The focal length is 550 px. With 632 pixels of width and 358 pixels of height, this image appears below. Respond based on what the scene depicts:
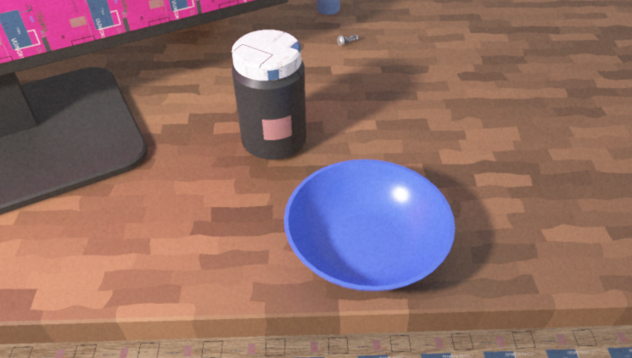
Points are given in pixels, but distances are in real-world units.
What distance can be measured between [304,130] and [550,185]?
221mm

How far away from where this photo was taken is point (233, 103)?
56.3 cm

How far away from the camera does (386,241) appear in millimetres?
432

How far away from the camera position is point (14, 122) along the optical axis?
1.672 ft

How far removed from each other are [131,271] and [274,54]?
0.199 metres

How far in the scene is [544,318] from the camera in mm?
403

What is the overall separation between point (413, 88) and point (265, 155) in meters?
0.185

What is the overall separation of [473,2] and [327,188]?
39.7 cm

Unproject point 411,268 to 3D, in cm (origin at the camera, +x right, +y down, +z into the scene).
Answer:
(7.1, 6.6, 40.6)

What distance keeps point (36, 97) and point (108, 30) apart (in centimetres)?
12.7

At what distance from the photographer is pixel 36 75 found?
59.7cm

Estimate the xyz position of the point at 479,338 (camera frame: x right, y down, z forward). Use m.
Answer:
(0.406, 0.396, 1.364)

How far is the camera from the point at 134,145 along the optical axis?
1.652ft

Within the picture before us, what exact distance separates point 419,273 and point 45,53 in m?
0.358

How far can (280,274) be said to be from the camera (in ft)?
1.364

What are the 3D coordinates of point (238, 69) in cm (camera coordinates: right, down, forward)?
(-6.1, -8.7, 44.3)

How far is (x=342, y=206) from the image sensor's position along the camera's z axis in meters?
0.454

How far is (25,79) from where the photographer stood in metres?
0.593
